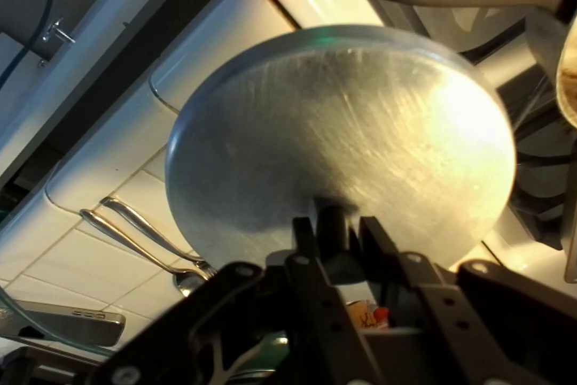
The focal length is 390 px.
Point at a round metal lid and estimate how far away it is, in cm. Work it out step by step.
Location: (346, 116)
Edges: (167, 147), (512, 145)
Span in pixels = sqrt((512 - 167)^2 + (147 - 145)^2) = 345 px
True span: about 13.4 cm
Depth = focal length * true span / span in pixels = 390 * 13.4 / 345 = 15.1 cm
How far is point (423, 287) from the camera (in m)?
0.104
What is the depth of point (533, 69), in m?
0.314
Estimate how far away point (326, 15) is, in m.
0.256
